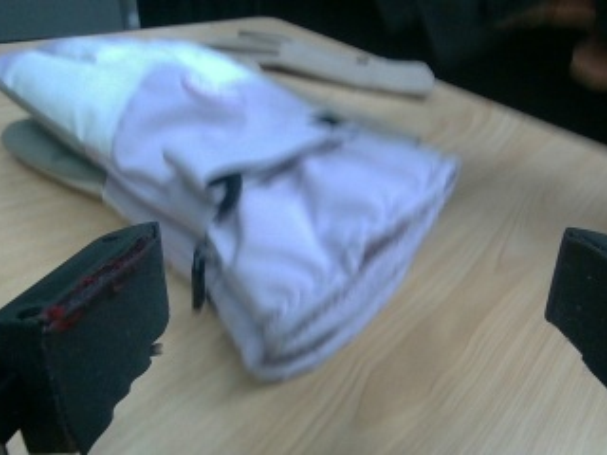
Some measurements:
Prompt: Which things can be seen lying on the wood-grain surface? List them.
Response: a pale fabric item, some greyish flat objects

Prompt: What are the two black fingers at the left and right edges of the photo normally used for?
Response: gripping objects

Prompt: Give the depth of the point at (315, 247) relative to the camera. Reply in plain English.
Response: Along the camera's viewing axis, the point at (315, 247) is 16.2 centimeters out.

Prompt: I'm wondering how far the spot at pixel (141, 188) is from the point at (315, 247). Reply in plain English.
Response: The distance from the point at (315, 247) to the spot at pixel (141, 188) is 9.0 centimeters.

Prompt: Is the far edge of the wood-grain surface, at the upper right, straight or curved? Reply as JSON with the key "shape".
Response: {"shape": "curved"}

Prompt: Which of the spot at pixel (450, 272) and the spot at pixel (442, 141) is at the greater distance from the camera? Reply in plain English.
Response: Of the spot at pixel (450, 272) and the spot at pixel (442, 141), the more distant from the viewpoint is the spot at pixel (442, 141).

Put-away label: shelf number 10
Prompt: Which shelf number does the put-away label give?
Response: 10

